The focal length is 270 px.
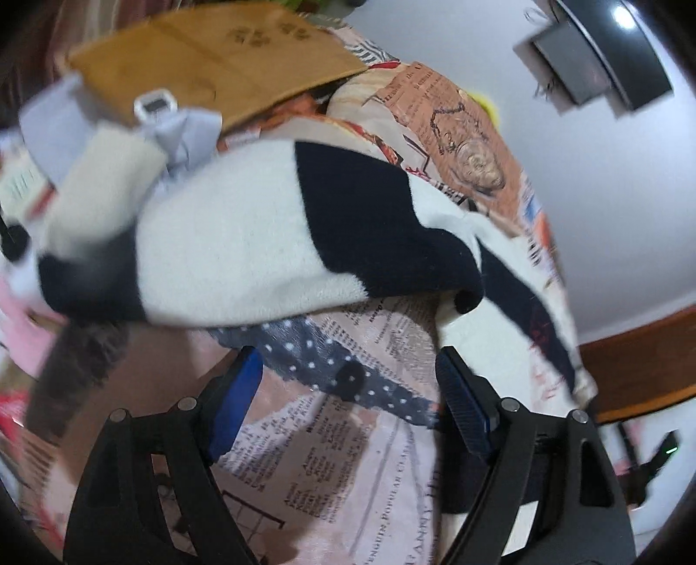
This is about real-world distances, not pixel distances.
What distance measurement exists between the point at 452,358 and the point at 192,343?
0.359ft

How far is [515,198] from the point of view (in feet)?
1.711

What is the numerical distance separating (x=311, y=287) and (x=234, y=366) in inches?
2.04

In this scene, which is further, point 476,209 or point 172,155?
point 476,209

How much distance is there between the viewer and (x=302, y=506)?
0.086 meters

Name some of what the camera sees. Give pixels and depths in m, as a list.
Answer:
- newspaper-print bedspread (348,478): 0.104 m

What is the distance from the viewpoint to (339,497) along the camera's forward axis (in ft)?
0.315

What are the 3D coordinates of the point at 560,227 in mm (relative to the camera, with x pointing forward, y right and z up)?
(1257, 1317, 335)

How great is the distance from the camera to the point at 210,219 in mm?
109

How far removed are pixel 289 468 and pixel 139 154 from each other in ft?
0.733

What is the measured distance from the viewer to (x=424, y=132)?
1.239 ft

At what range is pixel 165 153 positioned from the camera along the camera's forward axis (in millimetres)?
161

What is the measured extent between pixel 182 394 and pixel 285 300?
0.065 m

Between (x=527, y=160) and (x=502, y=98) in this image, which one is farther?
(x=527, y=160)

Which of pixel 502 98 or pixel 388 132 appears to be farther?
pixel 502 98

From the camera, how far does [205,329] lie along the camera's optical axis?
106mm

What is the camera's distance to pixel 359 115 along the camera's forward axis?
281 mm

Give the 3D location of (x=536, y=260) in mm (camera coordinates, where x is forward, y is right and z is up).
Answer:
(404, 343, 38)
